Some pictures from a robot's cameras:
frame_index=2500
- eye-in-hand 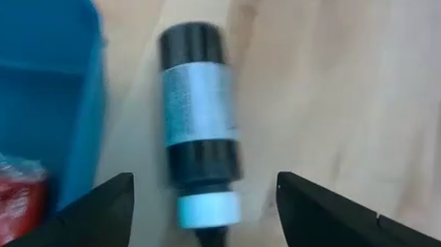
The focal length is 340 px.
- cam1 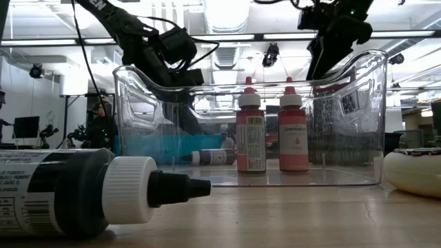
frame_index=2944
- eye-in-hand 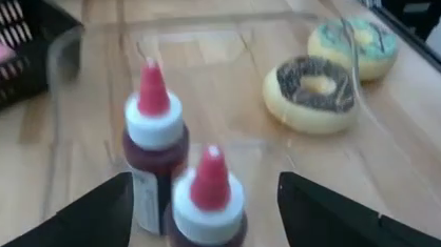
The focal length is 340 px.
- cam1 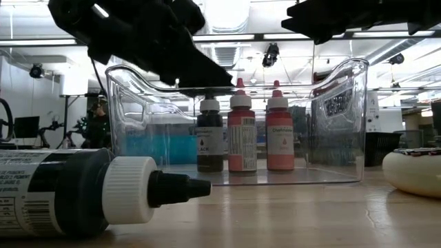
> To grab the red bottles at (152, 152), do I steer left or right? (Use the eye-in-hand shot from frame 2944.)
left
